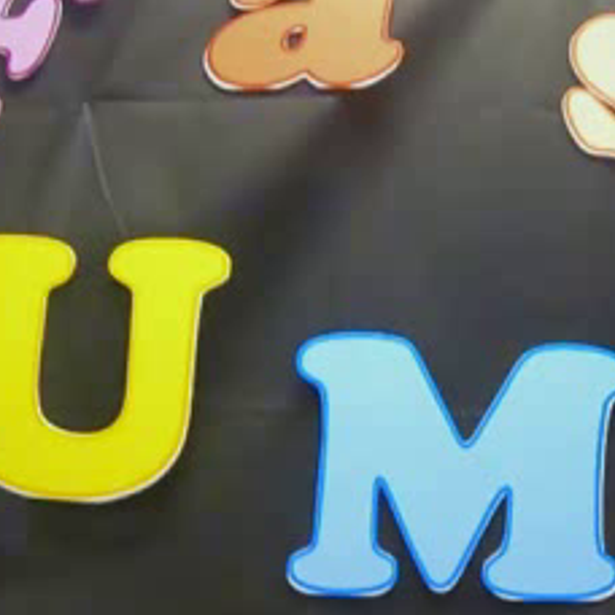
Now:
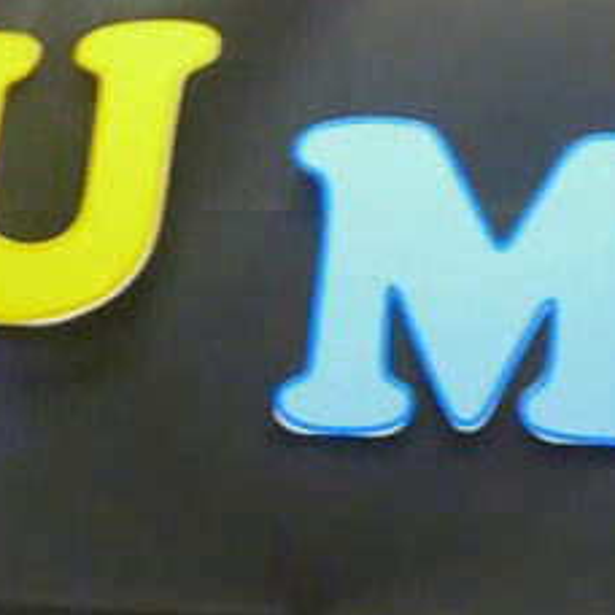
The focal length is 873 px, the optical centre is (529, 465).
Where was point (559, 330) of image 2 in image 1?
[513, 511]
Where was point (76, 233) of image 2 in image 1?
[119, 427]
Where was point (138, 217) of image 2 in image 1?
[171, 417]
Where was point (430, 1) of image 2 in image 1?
[407, 208]
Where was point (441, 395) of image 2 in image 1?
[419, 564]
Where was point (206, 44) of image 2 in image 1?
[219, 264]
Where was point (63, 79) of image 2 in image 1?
[99, 288]
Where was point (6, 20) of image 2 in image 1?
[42, 219]
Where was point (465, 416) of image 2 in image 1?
[438, 580]
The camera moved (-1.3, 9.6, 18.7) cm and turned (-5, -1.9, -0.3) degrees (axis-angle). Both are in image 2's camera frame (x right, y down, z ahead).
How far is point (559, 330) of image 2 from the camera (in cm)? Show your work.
In image 1: (513, 511)
Lens distortion: too large to triangulate
Depth by eye ≈ 69.2 cm
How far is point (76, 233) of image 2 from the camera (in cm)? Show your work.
In image 1: (119, 427)
Lens distortion: too large to triangulate
Depth by eye ≈ 63.5 cm
